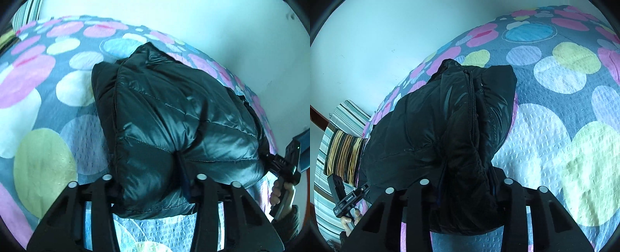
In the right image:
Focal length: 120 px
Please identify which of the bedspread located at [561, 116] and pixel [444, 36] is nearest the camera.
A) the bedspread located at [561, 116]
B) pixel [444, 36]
A
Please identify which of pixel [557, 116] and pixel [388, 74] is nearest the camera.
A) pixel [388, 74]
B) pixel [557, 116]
B
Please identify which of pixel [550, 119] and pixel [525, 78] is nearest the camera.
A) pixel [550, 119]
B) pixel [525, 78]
A
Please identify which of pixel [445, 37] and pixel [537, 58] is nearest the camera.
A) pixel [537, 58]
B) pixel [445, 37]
A
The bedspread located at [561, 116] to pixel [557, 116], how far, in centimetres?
0.5 cm
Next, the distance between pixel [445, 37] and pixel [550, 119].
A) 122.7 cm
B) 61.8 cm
B
